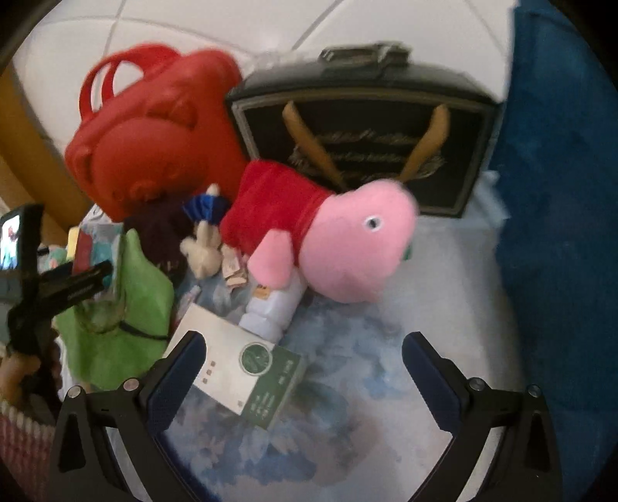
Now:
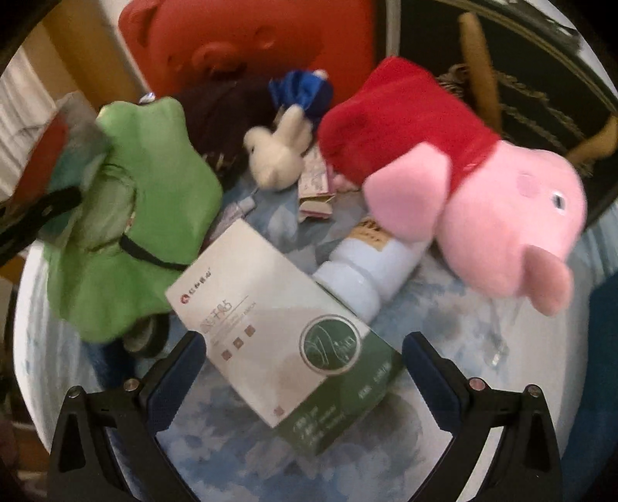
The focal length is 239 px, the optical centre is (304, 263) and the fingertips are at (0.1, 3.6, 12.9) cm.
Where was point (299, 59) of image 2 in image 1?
[197, 181]
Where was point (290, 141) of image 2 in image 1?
[206, 243]
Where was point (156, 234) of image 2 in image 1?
[141, 318]
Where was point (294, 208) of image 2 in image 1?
[224, 285]
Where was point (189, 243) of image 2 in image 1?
[162, 321]
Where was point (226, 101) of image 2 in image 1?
[160, 226]
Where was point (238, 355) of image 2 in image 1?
[210, 378]
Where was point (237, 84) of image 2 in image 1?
[163, 212]
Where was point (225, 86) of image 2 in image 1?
[157, 213]
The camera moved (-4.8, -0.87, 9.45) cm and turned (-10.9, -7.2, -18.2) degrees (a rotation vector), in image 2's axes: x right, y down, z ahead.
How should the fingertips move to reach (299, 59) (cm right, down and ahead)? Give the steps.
In image 1: (197, 181)
Lens distortion: too large to triangulate
Estimated depth ~ 13.8 cm
Right of the camera ~ -0.4 cm
Down from the camera ~ -16.2 cm
From the fingertips = (right, down, depth) - fingertips = (-0.4, -16.2, 13.8) - (0.1, 3.6, 12.9) = (-0.5, -19.8, 0.9) cm
Between the fingers? no
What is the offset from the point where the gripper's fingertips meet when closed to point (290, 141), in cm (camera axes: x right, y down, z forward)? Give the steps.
In image 1: (206, 243)
Lens distortion: too large to triangulate
Estimated depth ~ 15.7 cm
Right of the camera ~ -1.0 cm
Down from the camera ~ -8.9 cm
From the fingertips = (right, down, depth) - fingertips = (-1.0, -8.9, 15.7) - (0.1, 3.6, 12.9) = (-1.1, -12.5, 2.8) cm
Between the fingers? no
